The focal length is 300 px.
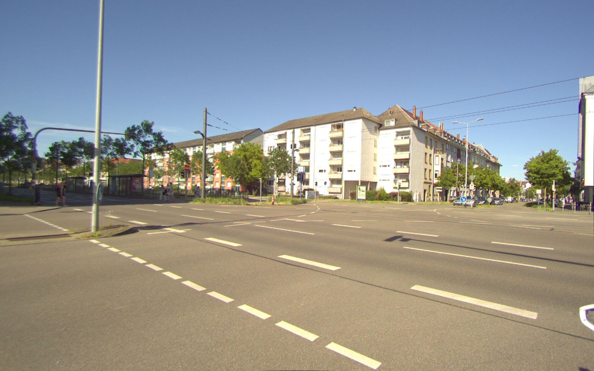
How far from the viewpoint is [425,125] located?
6545 cm

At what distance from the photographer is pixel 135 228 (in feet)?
32.6

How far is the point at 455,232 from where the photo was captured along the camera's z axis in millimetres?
10978

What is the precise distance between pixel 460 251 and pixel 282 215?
9574 millimetres

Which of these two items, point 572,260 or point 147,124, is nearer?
point 572,260

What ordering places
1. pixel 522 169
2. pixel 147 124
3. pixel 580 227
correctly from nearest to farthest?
pixel 580 227
pixel 147 124
pixel 522 169

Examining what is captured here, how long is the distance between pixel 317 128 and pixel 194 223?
2131 inches

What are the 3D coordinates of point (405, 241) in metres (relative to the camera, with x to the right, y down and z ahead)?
(3.07, 1.49, 8.77)

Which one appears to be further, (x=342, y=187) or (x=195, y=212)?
(x=342, y=187)

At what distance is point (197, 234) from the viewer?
897 centimetres

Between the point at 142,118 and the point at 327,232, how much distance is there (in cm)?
3534

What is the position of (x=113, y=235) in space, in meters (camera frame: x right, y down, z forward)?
(-5.15, 1.28, 8.43)

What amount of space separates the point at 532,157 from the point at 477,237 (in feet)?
178

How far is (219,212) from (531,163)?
188ft

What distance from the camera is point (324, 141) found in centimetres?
6225

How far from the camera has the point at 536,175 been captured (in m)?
51.0

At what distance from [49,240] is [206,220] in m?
5.62

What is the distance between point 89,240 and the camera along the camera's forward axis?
299 inches

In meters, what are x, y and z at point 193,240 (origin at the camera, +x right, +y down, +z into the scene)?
(-2.84, 1.36, 8.19)

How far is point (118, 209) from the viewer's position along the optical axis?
57.2ft

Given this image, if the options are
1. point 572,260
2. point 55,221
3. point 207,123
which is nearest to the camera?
point 572,260

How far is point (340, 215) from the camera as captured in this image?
16189 mm

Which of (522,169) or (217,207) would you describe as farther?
(522,169)
